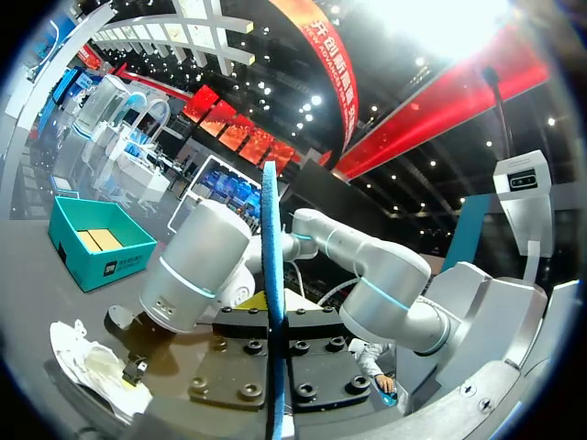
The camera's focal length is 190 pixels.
Prompt: Report the depth value at the insole at [272, 276]. Roughly is fine.
Response: 9 centimeters from the camera.

Prompt: Report the depth value at pixel [223, 124]. Roughly is fine.
Response: 577 centimeters from the camera.

Prompt: Report the depth value at pixel [315, 108]. Roughly is fine.
Response: 461 centimeters from the camera.

Prompt: Report the depth value at pixel [427, 170]. Roughly is fine.
Response: 420 centimeters from the camera.

Prompt: Report the depth value at pixel [327, 151]. Roughly is fine.
Response: 587 centimeters from the camera.

